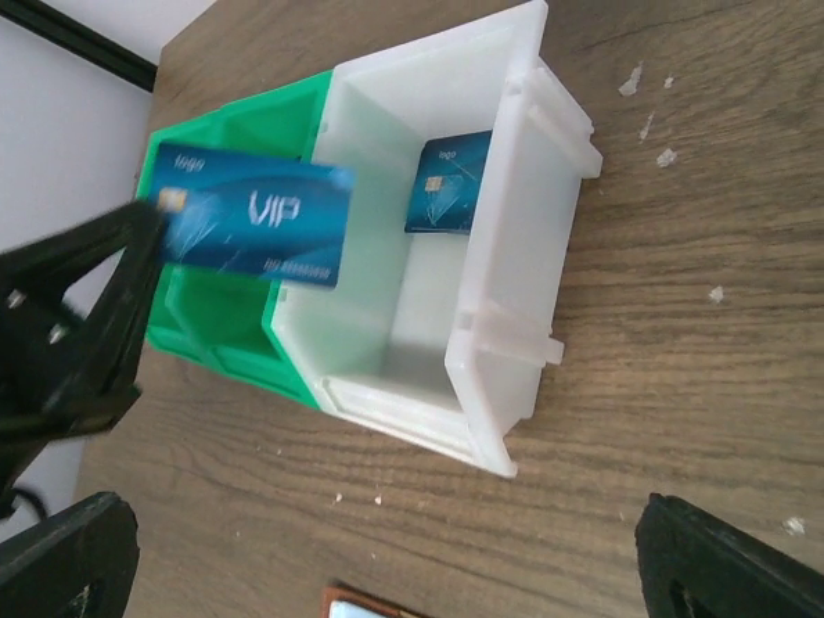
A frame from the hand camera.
[request] Within the frame, could more equal-width items be lined up side by side to the right of the green bin at (x=209, y=318) than to its left?
[reply] yes
[request] Scanning the camera image from right to left, does the blue credit card at (x=265, y=218) show up earlier than the gripper?
[reply] no
